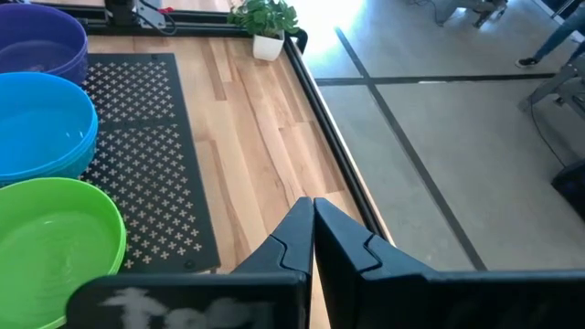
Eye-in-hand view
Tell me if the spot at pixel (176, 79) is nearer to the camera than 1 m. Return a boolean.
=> True
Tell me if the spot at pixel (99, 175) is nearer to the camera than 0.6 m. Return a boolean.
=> True
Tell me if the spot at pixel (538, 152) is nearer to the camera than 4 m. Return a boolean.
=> True
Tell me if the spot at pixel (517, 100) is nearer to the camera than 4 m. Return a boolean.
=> True
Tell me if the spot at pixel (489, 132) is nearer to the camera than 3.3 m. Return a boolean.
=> True
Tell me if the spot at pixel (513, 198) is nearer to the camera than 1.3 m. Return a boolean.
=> False
